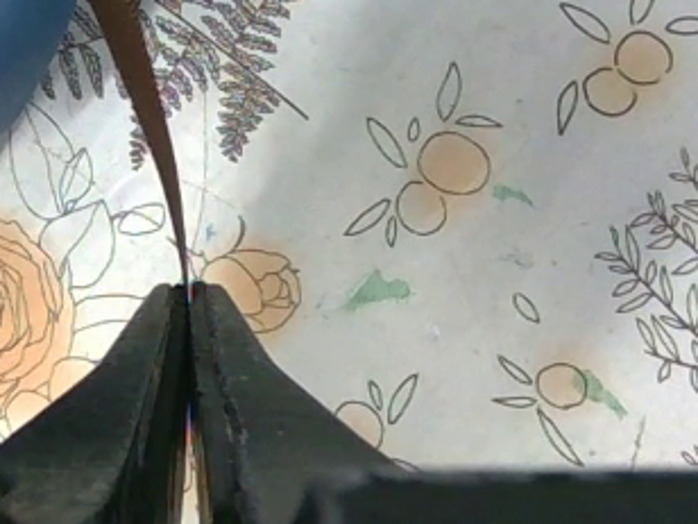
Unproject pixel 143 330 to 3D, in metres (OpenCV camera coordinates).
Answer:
(-0.026, 0.008, 0.121)

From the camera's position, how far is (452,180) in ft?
0.59

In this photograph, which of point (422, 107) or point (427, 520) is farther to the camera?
point (422, 107)

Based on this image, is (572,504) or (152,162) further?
(152,162)

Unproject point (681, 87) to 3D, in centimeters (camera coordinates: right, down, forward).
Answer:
(5.6, -3.0, 17.7)

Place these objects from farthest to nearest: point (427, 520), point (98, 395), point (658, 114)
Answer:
point (658, 114)
point (98, 395)
point (427, 520)

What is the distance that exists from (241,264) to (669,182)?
0.08 m

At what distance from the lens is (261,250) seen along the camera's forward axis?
0.18 meters

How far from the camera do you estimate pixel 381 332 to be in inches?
7.22

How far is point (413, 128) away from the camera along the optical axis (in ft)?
0.59

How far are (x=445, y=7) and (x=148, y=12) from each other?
56 millimetres

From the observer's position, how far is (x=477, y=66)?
0.590ft

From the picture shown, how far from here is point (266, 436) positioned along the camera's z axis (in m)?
0.09

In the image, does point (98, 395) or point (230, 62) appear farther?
point (230, 62)

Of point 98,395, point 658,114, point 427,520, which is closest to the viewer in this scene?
point 427,520

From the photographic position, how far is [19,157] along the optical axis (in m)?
0.19

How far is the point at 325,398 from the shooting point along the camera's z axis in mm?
185

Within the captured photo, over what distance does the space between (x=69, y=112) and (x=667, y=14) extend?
0.365 feet

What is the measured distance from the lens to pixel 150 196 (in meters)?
0.19

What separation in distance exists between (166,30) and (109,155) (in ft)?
0.09

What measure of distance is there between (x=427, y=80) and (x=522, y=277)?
0.128 feet

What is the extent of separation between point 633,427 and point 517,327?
25 mm

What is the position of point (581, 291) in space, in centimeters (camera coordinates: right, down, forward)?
(3.9, 0.5, 18.0)
